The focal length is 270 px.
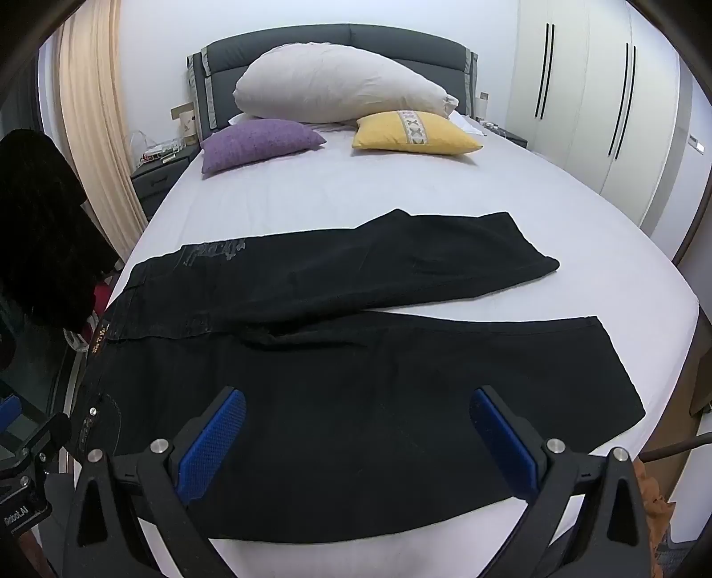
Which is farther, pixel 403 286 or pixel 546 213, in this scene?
pixel 546 213

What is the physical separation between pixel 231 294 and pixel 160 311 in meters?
0.097

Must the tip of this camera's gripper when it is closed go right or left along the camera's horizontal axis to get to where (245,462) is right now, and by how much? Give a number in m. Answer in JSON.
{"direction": "left", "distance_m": 0.085}

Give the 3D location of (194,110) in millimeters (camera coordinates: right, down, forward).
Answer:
(-1204, -1449, 1385)

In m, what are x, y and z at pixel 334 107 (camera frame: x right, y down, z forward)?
(-0.112, -1.003, 1.123)

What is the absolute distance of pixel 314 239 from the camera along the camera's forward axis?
393 mm

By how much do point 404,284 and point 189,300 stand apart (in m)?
0.255

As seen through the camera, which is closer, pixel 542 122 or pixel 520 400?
pixel 520 400

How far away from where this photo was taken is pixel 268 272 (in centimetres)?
33.8

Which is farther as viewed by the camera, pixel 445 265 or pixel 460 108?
pixel 460 108

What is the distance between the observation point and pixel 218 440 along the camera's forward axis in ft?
0.267

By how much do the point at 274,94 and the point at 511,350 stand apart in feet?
5.010

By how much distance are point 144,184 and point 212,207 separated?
154.2 cm

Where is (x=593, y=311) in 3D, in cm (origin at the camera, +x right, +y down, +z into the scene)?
(39.3, 0.8, 33.1)

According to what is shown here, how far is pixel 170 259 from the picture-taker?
1.134ft

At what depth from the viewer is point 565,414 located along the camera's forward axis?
0.623 ft

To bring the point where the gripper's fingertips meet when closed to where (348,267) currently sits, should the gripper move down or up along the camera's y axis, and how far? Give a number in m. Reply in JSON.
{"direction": "up", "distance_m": 0.082}

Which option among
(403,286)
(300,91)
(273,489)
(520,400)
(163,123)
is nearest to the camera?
(273,489)

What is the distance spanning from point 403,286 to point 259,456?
21.9 cm

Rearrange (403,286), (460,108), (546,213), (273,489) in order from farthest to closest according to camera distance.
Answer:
(460,108) → (546,213) → (403,286) → (273,489)

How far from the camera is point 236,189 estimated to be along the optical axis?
62.1cm

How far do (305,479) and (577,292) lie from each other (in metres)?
0.469

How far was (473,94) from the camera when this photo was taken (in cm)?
180.0

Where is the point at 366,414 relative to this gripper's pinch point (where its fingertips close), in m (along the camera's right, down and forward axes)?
(0.007, 0.049, 0.077)

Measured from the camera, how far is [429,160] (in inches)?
31.45

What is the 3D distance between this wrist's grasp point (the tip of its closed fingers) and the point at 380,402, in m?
0.096

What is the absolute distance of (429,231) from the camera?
0.390m
